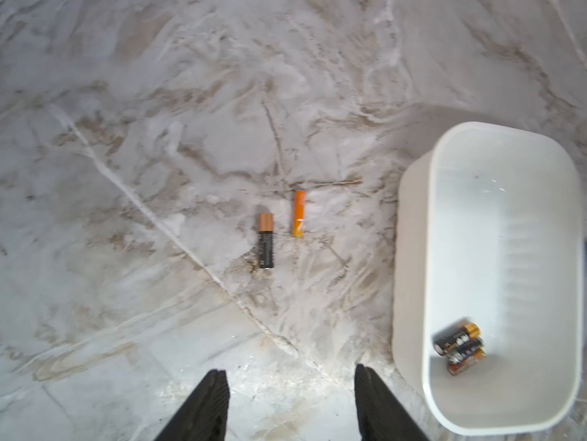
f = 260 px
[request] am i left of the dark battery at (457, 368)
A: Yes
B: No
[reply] A
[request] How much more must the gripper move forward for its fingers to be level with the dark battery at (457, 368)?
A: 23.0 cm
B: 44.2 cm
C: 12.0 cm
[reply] C
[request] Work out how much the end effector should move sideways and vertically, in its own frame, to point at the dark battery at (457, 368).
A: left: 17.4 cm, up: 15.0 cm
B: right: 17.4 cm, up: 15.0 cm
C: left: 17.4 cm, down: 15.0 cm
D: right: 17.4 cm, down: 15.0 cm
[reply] D
